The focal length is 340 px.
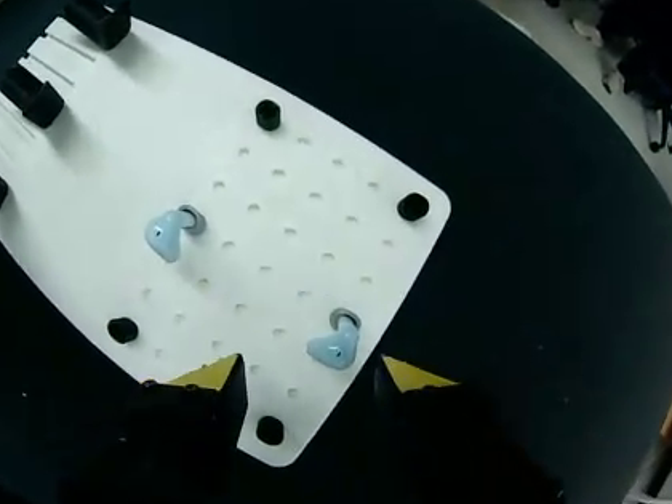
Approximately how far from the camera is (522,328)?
172mm

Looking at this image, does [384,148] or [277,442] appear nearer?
[277,442]

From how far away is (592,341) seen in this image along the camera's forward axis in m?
0.182

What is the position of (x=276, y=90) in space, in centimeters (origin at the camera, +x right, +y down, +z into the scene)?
(-3.0, -8.2, 15.5)

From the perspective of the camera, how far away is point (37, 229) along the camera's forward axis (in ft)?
0.420

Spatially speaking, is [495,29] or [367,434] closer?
[367,434]

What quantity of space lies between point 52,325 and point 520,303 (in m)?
0.263

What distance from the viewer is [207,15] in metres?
0.162

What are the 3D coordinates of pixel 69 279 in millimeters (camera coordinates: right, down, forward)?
(-132, 16, 130)

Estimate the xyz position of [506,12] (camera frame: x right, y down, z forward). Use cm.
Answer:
(85.8, -113.5, 117.3)

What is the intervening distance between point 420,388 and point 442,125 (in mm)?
143

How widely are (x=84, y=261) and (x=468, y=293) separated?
19.6 cm

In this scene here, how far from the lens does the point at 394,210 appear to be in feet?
0.519

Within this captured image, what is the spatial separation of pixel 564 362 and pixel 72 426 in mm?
300

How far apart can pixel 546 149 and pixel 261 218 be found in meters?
0.189

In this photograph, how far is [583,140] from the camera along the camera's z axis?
0.198 meters

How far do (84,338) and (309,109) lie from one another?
167 millimetres

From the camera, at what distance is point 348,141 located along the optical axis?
6.20 inches

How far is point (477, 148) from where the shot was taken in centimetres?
17.9

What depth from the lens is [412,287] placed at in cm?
16.3
